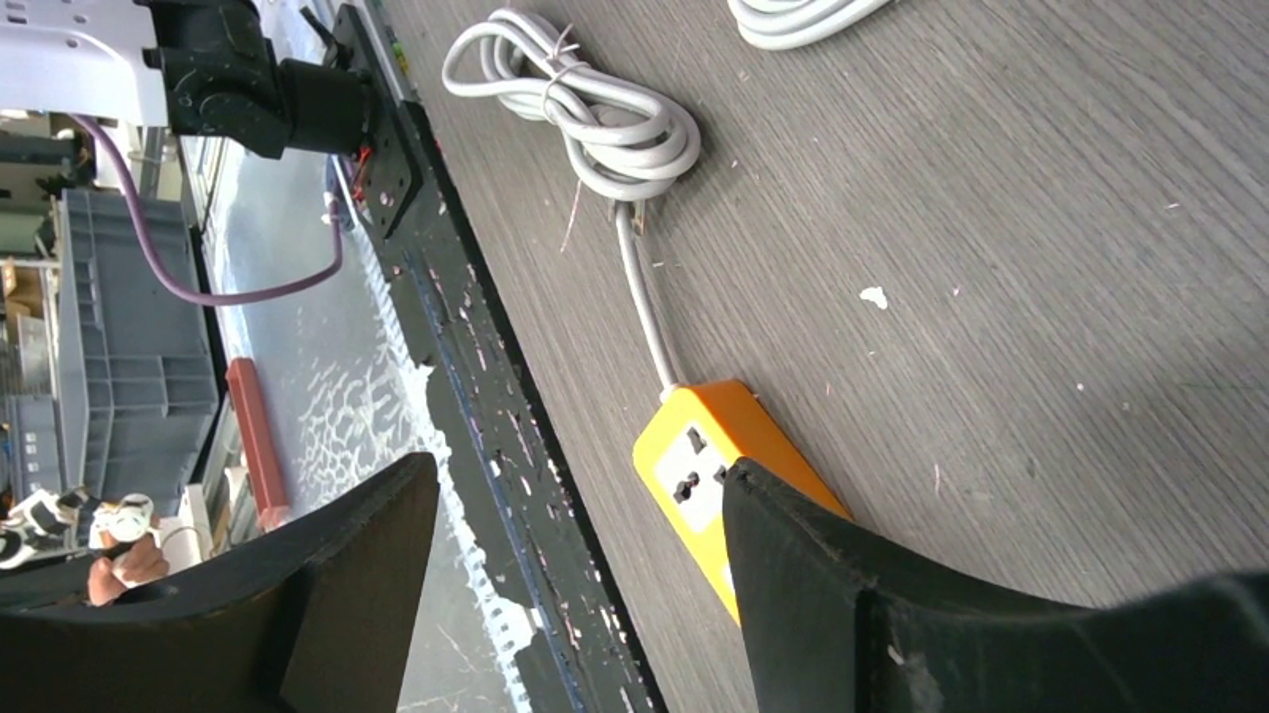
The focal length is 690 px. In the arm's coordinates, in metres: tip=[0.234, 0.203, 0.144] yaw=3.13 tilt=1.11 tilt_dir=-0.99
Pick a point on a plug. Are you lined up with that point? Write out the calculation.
Plug: at (712, 428)
Where the gripper would land, going straight down: (869, 429)
Offset right in the picture ≈ -0.048 m
Offset up in the picture ≈ -0.002 m
Picture right, in the arm's axes = (cos(yaw), sin(yaw)) = (cos(3.13), sin(3.13)) = (-1.000, 0.012)
Picture up, in the arm's axes = (-sin(yaw), cos(yaw)) = (-0.012, -1.000)
Move = offset right * picture right + offset up * picture up = -0.048 * (-1.000, 0.012) + (-0.002) * (-0.012, -1.000) = (0.048, 0.001) m
New position = tip + move = (0.234, 0.203) + (0.048, 0.001) = (0.282, 0.204) m
Distance to move = sqrt(0.048^2 + 0.001^2) = 0.048 m
Lined up (within 0.02 m)? 0.048 >= 0.02, so no
